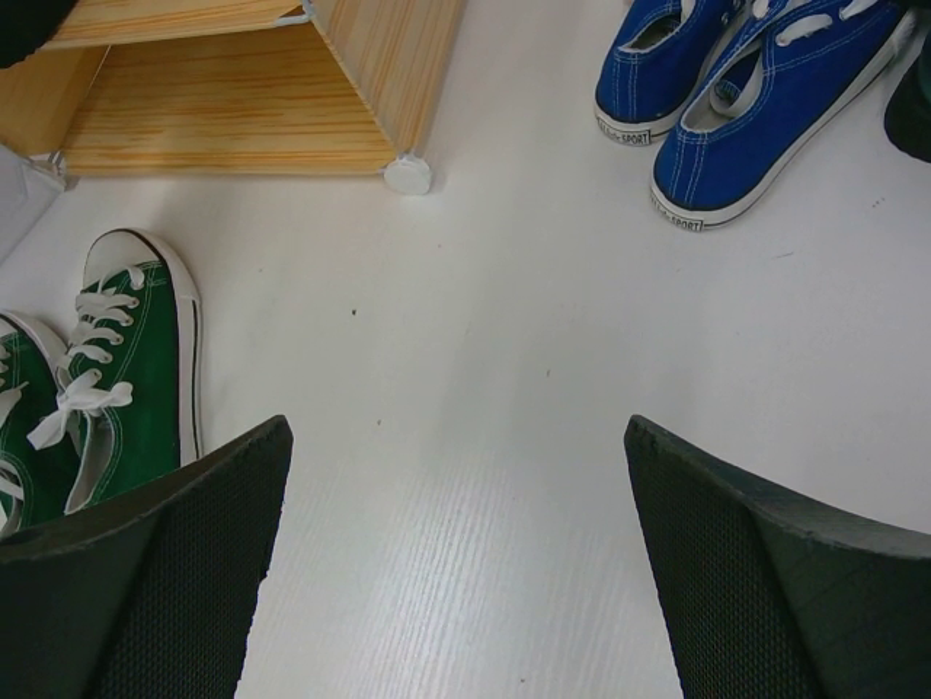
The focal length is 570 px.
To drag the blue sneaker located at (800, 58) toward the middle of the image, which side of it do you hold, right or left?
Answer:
Left
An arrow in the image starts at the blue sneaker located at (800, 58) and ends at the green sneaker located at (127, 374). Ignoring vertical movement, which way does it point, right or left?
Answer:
Left
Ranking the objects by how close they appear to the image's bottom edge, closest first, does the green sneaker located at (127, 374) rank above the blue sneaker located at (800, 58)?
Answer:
Yes
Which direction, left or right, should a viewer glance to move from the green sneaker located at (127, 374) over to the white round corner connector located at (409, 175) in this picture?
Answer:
Right
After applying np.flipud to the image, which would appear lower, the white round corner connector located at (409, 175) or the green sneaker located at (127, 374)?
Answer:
The white round corner connector
